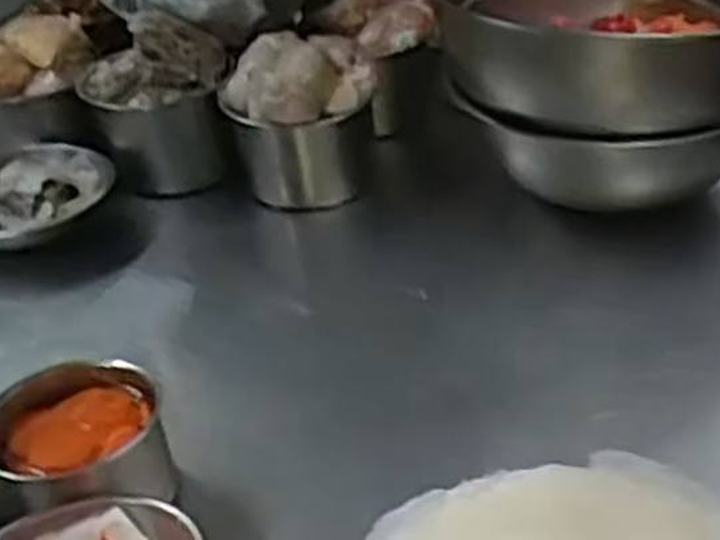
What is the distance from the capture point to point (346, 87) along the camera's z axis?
3.468 feet

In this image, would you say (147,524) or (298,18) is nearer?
(147,524)

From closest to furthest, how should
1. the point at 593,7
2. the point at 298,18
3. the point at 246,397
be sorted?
the point at 246,397 → the point at 593,7 → the point at 298,18

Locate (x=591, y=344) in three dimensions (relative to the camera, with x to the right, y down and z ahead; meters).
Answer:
(0.199, 0.063, 0.881)

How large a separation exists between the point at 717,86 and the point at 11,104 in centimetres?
73.3

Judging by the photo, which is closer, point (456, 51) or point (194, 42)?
point (456, 51)

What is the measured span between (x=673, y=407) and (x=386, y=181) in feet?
1.359

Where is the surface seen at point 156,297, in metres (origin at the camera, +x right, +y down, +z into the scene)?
(-0.187, 0.028, 1.063)

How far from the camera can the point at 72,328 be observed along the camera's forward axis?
1002 millimetres

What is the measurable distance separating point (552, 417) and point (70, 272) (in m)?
0.519

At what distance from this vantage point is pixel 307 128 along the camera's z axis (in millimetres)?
1055

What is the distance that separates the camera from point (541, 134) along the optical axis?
91.3 cm

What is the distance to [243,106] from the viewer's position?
3.558 feet

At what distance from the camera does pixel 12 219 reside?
1101 millimetres

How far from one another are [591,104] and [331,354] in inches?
12.54

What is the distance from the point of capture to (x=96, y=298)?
3.390 ft

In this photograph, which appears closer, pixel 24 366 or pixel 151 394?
pixel 151 394

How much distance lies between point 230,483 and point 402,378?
0.515 feet

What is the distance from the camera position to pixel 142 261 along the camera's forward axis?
1.116 meters

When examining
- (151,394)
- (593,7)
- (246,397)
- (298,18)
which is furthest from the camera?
(298,18)

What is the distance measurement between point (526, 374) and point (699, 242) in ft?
0.840

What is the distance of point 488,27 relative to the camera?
884 mm

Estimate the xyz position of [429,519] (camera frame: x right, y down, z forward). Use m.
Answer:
(0.050, 0.176, 0.736)
